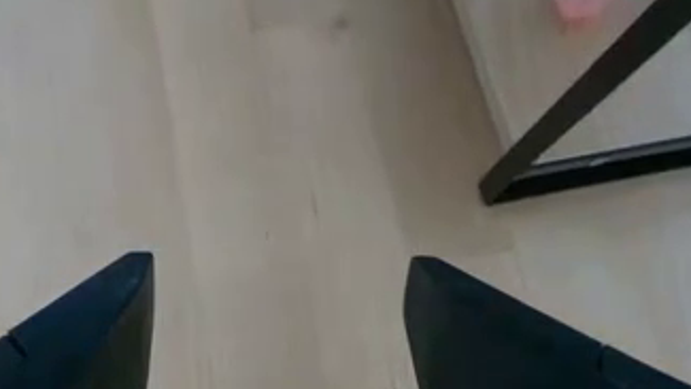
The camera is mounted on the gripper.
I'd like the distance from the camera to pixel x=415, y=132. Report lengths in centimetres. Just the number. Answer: 33.5
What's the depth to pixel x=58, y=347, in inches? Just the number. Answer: 2.7
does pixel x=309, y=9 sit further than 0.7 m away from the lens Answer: No.
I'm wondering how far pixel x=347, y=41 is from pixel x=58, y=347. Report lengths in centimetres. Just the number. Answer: 29.4
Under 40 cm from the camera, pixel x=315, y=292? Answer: Yes.
